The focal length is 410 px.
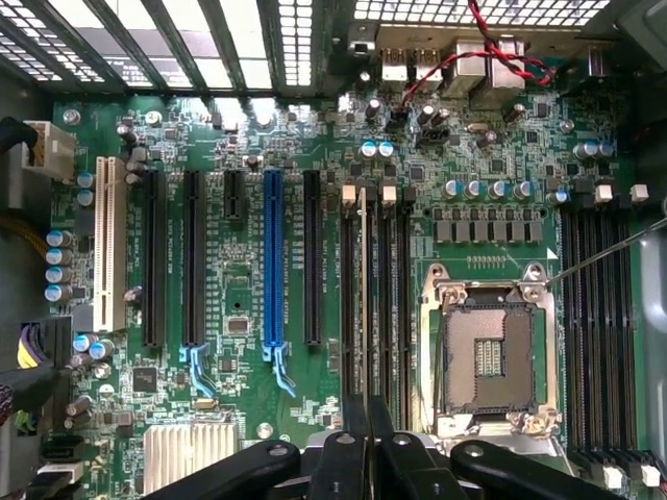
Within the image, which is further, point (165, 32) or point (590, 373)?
point (590, 373)

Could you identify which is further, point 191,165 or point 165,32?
point 191,165

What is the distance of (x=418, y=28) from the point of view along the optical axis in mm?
193

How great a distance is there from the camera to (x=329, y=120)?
22.5cm

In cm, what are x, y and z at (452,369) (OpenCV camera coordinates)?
(6.5, 6.2, 22.1)

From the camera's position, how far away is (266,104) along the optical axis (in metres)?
0.22

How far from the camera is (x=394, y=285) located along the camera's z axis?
221mm

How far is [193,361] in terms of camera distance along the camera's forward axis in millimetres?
199

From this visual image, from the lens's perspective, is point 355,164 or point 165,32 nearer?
point 165,32

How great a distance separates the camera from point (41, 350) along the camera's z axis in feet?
0.58

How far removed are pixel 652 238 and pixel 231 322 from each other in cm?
23.8

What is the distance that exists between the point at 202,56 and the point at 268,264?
0.10 meters

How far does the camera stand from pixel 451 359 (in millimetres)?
221

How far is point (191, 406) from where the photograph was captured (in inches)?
8.37

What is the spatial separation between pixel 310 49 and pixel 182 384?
0.573 ft

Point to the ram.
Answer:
[362,271]

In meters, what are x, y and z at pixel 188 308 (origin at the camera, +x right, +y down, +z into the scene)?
(-0.073, 0.027, 0.207)

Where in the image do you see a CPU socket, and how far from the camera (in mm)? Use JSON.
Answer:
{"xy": [488, 354], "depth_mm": 223}
